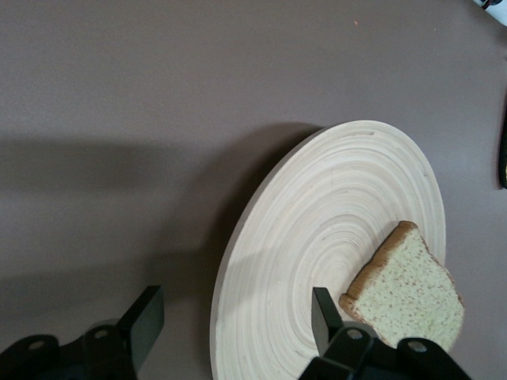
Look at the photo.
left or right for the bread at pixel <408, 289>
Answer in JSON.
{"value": "right"}
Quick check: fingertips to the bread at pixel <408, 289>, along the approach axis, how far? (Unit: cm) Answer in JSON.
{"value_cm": 15.3}
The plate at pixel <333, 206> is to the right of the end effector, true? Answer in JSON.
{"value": true}
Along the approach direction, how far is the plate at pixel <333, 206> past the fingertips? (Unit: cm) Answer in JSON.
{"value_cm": 11.8}
